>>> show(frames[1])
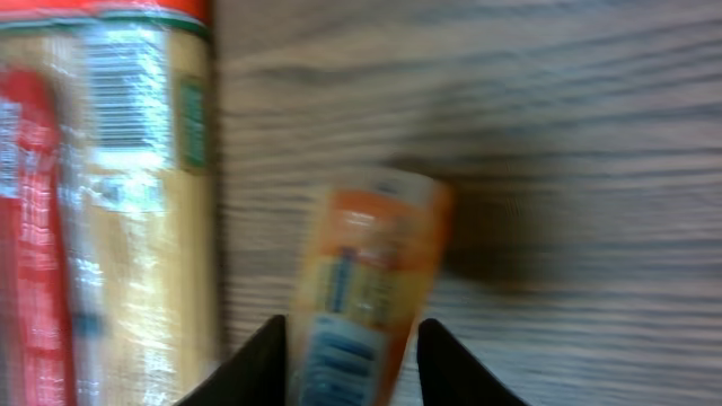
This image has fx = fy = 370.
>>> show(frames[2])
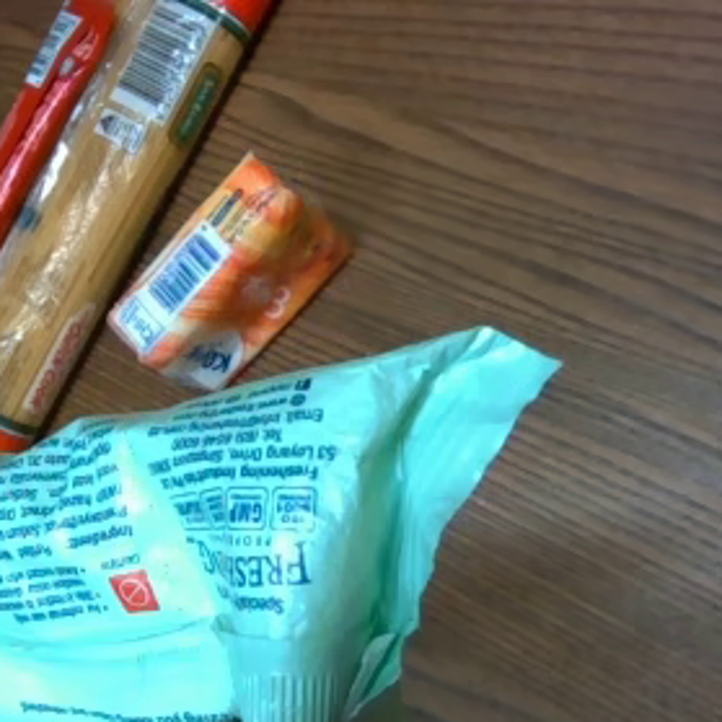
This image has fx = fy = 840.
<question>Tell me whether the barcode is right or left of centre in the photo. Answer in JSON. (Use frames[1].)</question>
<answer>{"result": "left"}</answer>
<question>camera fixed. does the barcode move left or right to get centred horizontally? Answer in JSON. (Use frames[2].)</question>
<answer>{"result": "right"}</answer>
